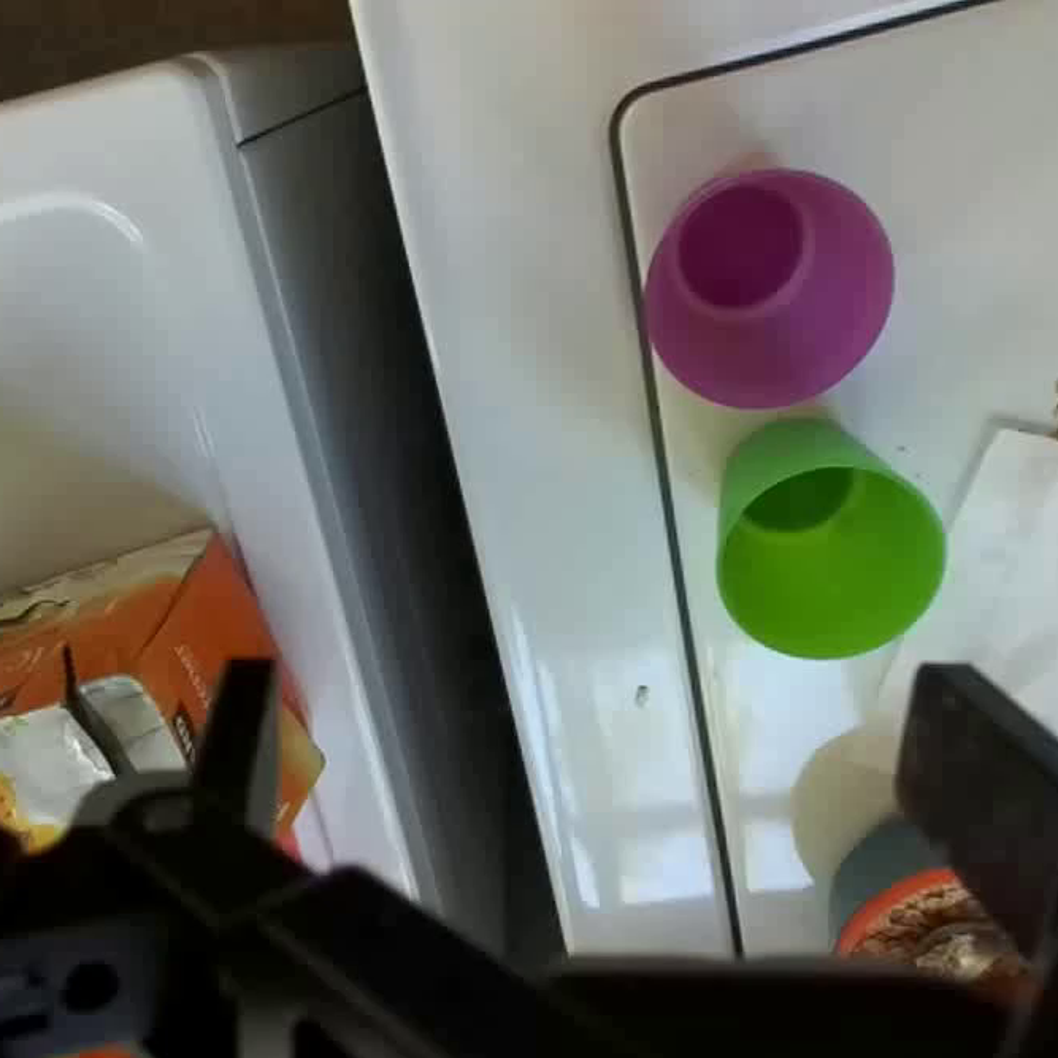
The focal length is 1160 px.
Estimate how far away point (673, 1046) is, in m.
0.087
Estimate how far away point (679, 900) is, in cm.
58.3
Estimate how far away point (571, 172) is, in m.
0.439
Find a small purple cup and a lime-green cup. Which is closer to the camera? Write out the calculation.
Small purple cup: at (809, 343), depth ≈ 41.0 cm
Lime-green cup: at (830, 571), depth ≈ 45.2 cm
Comparison: 41.0 < 45.2
Closer to the camera: small purple cup
